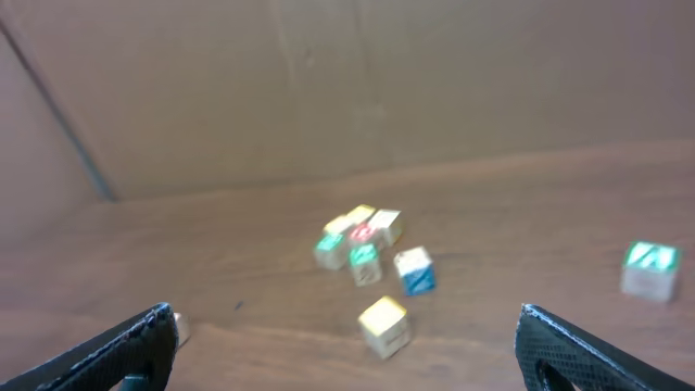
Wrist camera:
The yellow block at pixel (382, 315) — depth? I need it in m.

Roughly 0.295 m from the viewpoint.

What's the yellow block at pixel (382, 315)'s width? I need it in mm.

33 mm, roughly.

